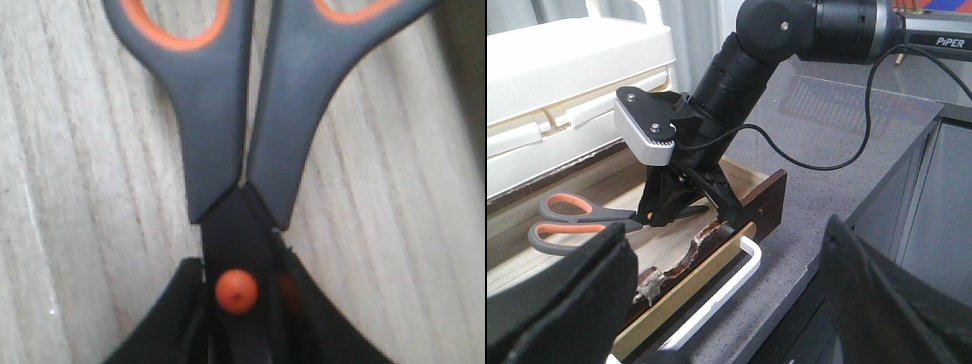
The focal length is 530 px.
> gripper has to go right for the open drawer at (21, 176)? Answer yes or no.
No.
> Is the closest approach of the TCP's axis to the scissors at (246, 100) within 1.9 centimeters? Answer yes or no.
No.
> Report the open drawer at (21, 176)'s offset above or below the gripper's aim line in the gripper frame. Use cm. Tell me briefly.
About 1.3 centimeters up.
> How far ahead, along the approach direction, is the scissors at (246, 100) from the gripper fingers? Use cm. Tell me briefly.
About 1.0 centimeters, forward only.
